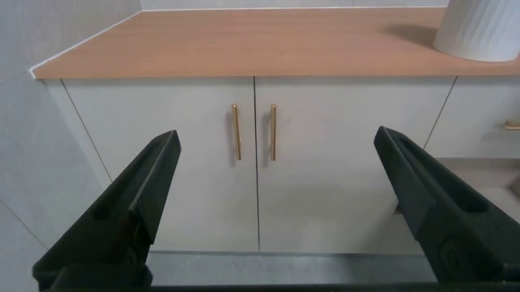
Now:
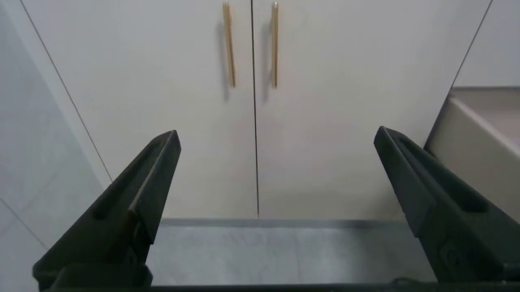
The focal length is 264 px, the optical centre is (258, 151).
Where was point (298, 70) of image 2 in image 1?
[293, 145]
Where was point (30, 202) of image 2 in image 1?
hidden
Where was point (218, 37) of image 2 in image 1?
[227, 122]
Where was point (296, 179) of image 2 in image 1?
[292, 222]
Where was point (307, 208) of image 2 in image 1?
[301, 243]
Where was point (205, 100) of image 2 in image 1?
[214, 165]
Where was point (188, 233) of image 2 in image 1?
[196, 260]
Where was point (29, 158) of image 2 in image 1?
[70, 216]
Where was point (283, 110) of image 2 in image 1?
[280, 172]
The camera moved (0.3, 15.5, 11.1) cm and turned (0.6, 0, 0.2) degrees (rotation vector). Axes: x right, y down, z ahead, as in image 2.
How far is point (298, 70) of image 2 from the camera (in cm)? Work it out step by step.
Same point in image 1: (293, 145)
Lens distortion: small
Corrected for the turn = (293, 145) rotated by (-0.6, 0, -0.2) degrees = (293, 148)
Shift in y = 148 - 70 = 78 px
Pixels from centre = 148 - 151 = -3 px
Depth = (focal length * move down - pixels from centre * move ahead) / shift = (264 * 15.5 - (-3) * 11.1) / 78 = (4092 - (-33.3)) / 78 = 4125.3 / 78 = 52.9 cm
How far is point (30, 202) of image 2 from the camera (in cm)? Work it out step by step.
Same point in image 1: hidden, so can't triangulate
Depth: about 53.2 cm
